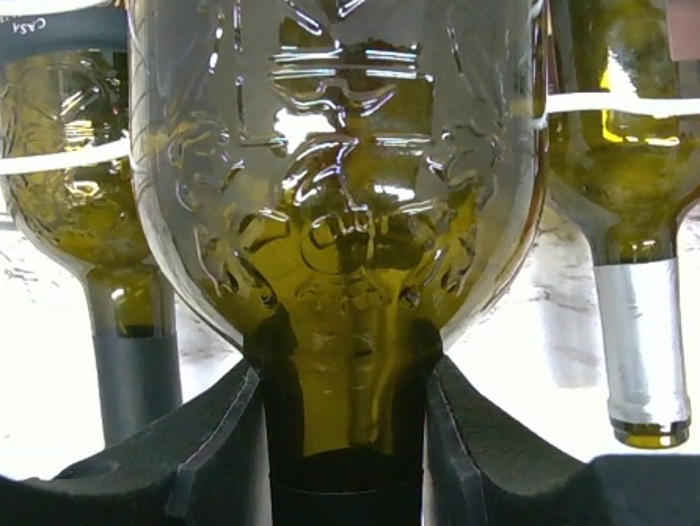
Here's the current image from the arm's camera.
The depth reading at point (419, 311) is 3.7 inches.
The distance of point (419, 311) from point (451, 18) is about 1.7 inches.
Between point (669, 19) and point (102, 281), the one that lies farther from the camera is point (102, 281).
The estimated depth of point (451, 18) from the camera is 3.3 inches.
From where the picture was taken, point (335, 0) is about 3.1 inches away.
